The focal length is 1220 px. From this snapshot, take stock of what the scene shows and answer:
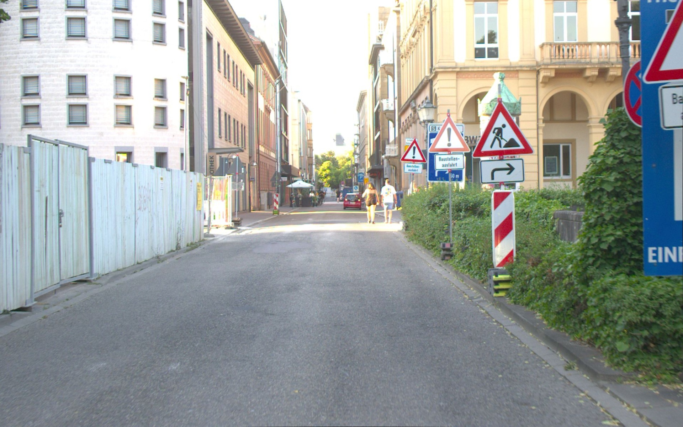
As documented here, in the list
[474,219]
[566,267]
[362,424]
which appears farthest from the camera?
[474,219]

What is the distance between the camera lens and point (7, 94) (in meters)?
52.0

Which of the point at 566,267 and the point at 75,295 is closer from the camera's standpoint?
the point at 566,267

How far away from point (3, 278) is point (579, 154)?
5202 centimetres

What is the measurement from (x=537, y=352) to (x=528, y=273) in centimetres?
385

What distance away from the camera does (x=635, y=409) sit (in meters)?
8.42

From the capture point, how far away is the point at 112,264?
69.6 ft

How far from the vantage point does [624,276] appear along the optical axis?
35.4 feet

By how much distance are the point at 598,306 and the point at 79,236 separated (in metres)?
9.93

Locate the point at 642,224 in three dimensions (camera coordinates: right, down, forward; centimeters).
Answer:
(271, 14, 1086)

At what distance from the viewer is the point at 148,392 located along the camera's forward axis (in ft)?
30.1

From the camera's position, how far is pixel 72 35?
2006 inches

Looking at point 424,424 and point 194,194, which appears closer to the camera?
point 424,424

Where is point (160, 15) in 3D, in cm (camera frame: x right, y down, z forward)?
(-772, -830, 5267)

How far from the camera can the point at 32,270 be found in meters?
15.4

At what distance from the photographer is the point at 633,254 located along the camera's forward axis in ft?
35.7

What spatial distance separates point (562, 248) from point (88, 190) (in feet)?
26.9

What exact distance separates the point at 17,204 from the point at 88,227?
4761mm

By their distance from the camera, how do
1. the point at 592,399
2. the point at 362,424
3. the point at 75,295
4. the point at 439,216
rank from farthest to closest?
the point at 439,216 > the point at 75,295 > the point at 592,399 > the point at 362,424

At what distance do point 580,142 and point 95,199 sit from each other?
46665 mm

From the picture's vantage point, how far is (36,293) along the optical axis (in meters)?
15.6

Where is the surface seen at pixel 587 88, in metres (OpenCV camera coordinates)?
(12.06, -5.86, 59.31)
